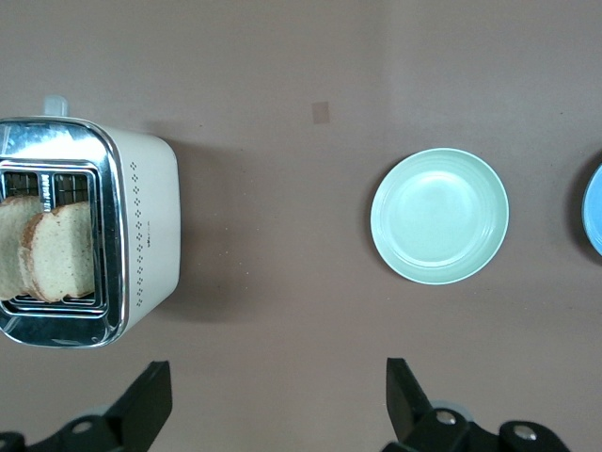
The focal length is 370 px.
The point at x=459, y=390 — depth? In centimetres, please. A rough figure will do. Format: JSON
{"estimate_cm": 59}
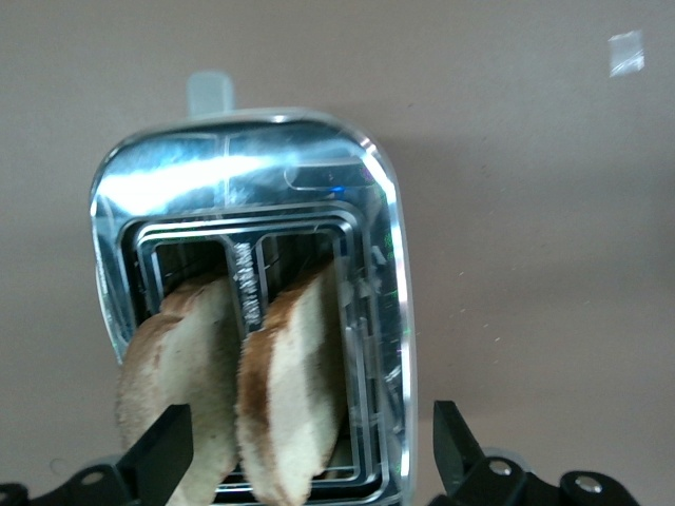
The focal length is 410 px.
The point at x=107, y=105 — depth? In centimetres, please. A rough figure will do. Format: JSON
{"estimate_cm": 35}
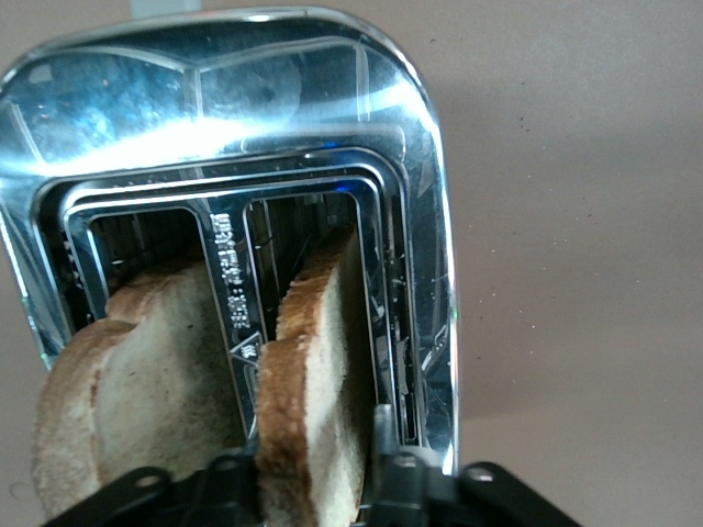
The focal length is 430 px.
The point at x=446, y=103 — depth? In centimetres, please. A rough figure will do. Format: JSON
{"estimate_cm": 30}
